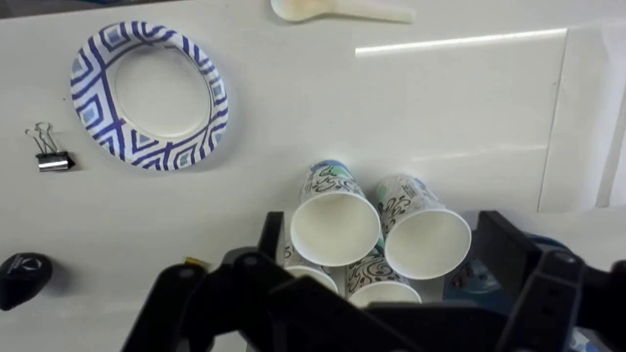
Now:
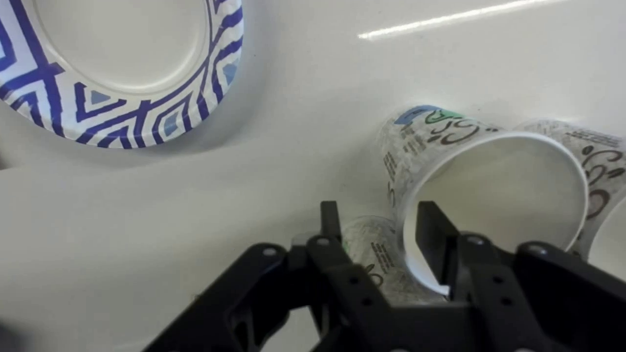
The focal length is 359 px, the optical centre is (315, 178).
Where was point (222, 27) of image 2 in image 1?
[216, 115]
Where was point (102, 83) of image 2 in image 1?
[147, 131]
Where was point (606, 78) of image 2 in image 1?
[438, 153]
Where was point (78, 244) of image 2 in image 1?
[118, 219]
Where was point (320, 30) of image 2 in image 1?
[272, 113]
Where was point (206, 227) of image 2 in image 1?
[198, 216]
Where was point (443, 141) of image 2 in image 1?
[316, 189]
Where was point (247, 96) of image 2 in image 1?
[229, 144]
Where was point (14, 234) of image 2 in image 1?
[80, 209]
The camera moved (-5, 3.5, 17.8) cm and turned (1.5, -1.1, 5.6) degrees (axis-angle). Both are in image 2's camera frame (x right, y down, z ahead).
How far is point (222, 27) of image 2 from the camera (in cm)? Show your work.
In image 1: (216, 115)
Lens distortion: small
With the camera's turn undone = (216, 115) rotated by (-1.5, 1.1, -5.6) degrees = (219, 134)
Parallax in y = 134 - 27 = 107 px
Pixels from centre = 134 - 178 = -44 px
Depth = (focal length * move down - pixels from centre * move ahead) / parallax = (359 * 3.5 - (-44) * 17.8) / 107 = (1256.5 - (-783.2)) / 107 = 2039.7 / 107 = 19.1 cm
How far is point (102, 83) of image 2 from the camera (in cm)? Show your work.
In image 1: (147, 131)
Lens distortion: small
With the camera's turn undone = (147, 131) rotated by (-1.5, 1.1, -5.6) degrees = (152, 157)
Parallax in y = 157 - 83 = 74 px
Pixels from centre = 157 - 178 = -21 px
Depth = (focal length * move down - pixels from centre * move ahead) / parallax = (359 * 3.5 - (-21) * 17.8) / 74 = (1256.5 - (-373.8)) / 74 = 1630.3 / 74 = 22.0 cm
